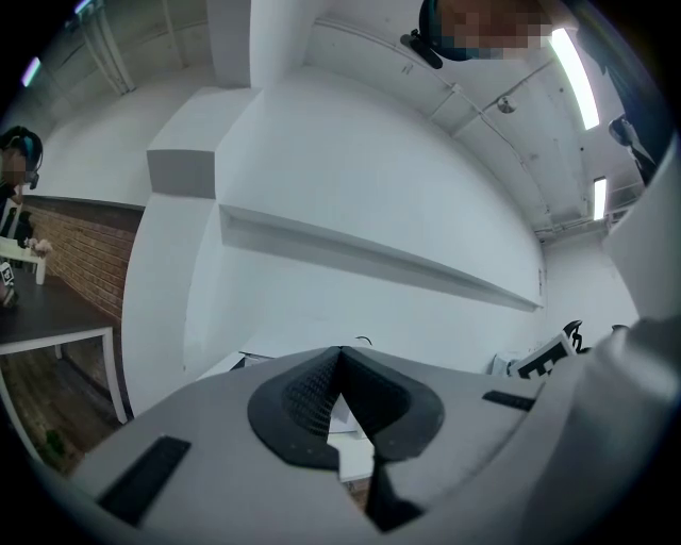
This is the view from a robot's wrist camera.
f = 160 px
In this picture, how far from the camera is the surface at (355, 286)? Roughly is fine. Tell me briefly.
Approximately 89 centimeters.

What's the range from the camera to the surface at (431, 295)? Roughly is fine. Tell me briefly.
Around 104 centimeters.

Is the surface at (413, 264) in front of the surface at (349, 231), as seen from the camera?
Nope.

Along the viewing direction, how far away is the surface at (449, 169)? Roughly is fine. Answer in a sentence.
I'd estimate 113 centimeters.

Could you check which is nearer to the camera, the surface at (371, 405) or the surface at (239, 143)? Tell me briefly.
Going with the surface at (371, 405).

dist the surface at (431, 295) to the surface at (413, 264)? Roughly is fine. Answer in a sentence.
It comes to 27 centimeters.

